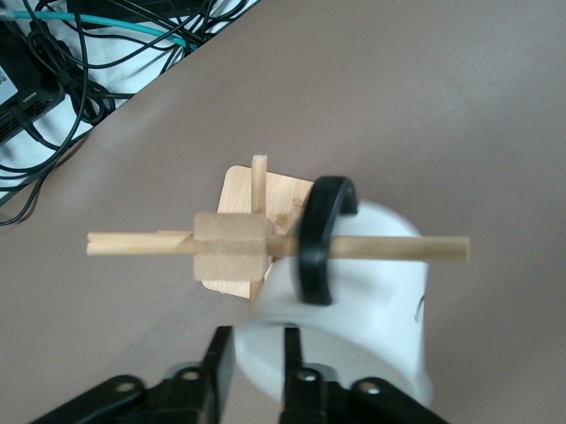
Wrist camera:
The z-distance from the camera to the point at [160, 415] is 4in.
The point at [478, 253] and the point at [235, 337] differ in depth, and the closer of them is the point at [235, 337].
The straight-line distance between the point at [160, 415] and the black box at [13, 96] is 21in.
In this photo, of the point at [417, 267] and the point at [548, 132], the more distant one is the point at [548, 132].
